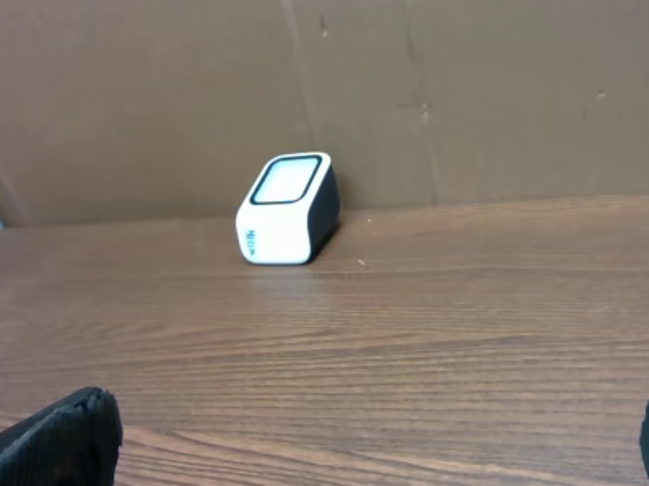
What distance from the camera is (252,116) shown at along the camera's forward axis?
2.316ft

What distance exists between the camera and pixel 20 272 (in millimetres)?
772

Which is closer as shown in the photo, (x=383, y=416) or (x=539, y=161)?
(x=383, y=416)

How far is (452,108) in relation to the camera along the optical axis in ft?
1.931

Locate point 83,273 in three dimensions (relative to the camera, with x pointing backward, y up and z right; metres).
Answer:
(-0.718, -0.038, -0.303)

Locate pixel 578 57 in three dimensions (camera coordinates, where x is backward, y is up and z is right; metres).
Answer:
(-0.510, 0.192, 0.262)

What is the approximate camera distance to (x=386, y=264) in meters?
0.543

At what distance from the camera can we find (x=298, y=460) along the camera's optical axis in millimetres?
341

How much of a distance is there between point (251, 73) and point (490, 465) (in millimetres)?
544

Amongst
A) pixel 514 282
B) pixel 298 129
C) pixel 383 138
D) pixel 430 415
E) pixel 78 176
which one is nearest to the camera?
pixel 430 415

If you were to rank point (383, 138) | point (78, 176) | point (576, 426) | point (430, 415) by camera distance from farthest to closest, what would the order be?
point (78, 176), point (383, 138), point (430, 415), point (576, 426)

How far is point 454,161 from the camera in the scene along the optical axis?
24.37 inches

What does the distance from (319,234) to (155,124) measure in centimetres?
34.1

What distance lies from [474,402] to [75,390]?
335 millimetres

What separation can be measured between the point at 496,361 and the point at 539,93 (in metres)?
0.321

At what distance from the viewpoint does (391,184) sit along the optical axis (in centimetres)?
66.8

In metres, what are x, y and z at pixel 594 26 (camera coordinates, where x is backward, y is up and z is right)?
(-0.491, 0.218, 0.271)

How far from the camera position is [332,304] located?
0.497 metres

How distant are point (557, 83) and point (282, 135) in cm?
34.8

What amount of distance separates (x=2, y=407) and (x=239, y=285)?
22.5 cm

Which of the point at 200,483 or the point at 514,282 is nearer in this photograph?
the point at 200,483

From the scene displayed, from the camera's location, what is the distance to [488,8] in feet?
1.719

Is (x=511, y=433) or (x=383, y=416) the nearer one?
(x=511, y=433)
